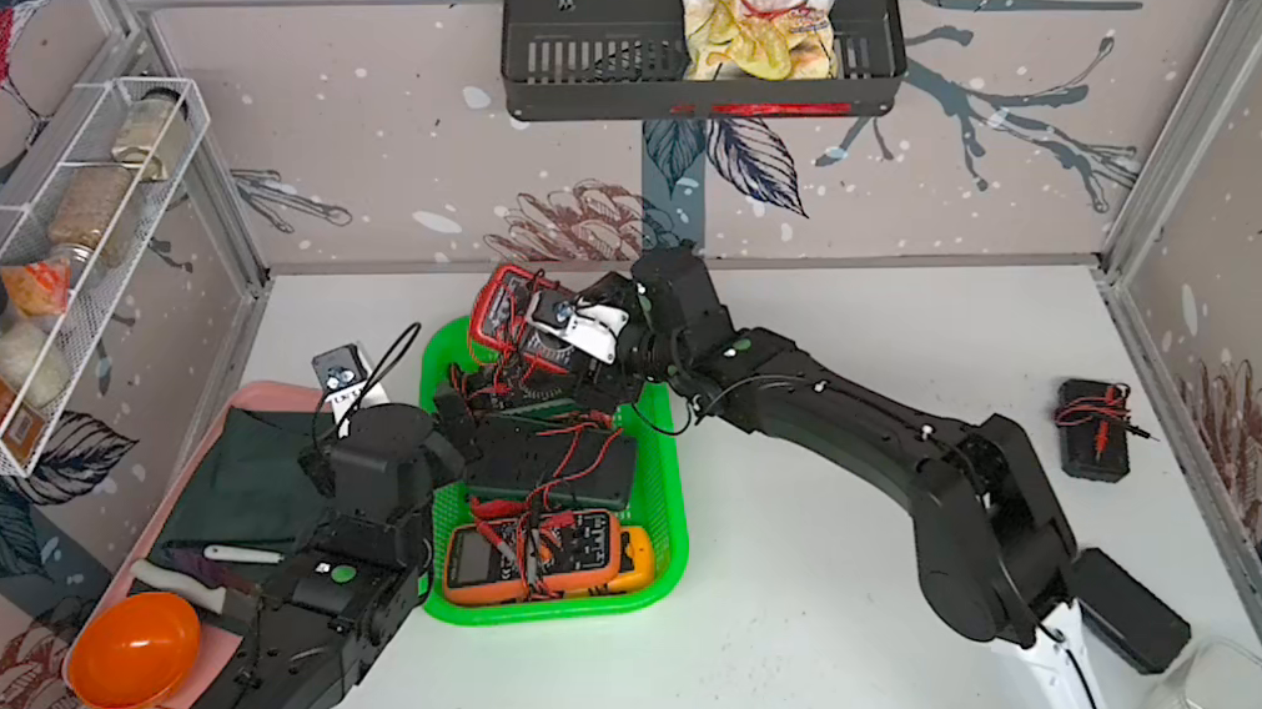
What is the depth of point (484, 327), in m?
0.907
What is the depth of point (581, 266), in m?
1.281
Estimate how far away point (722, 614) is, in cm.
91.8
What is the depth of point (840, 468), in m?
0.683
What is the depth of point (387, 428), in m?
0.624
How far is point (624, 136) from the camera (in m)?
1.141
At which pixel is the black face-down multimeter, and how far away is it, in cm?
(563, 457), 91.8 cm
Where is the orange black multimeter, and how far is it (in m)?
(543, 553), 0.865 m
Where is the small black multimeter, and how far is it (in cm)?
(1092, 415), 101.8 cm
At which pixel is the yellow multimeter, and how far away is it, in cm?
(635, 573), 89.3 cm
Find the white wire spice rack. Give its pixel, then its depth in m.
(116, 149), 0.852 m
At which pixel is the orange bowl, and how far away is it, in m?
(129, 653), 0.858 m
